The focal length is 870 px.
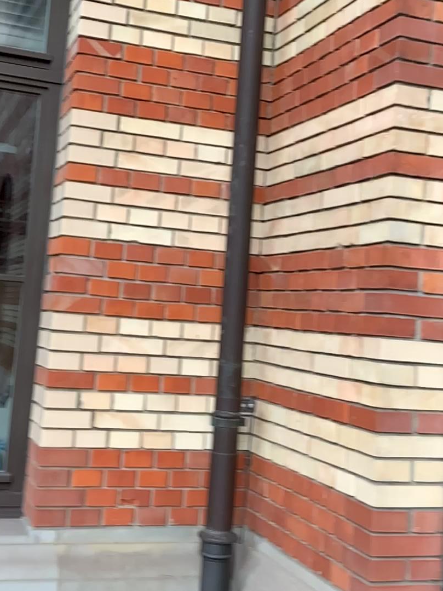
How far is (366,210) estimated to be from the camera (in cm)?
278

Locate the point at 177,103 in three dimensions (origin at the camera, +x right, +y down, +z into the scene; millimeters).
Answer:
(-174, -758, 3407)

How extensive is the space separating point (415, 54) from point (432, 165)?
0.36 m

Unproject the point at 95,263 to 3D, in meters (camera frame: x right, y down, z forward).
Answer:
(-0.48, -0.12, 3.33)

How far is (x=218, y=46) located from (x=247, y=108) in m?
0.30

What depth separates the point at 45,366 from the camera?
10.7ft

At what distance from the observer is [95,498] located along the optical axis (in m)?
3.32

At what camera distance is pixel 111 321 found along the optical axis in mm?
3343

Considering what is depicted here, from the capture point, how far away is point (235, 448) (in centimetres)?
340

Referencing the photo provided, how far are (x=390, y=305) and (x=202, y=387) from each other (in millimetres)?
997

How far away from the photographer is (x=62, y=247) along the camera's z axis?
3.29 meters

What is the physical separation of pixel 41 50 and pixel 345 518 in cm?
216

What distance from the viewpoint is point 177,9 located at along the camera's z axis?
3408 millimetres

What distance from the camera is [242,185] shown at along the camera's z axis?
10.9ft

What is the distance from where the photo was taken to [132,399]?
11.0 ft

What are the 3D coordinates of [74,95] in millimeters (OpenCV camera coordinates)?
(-567, -771, 3308)
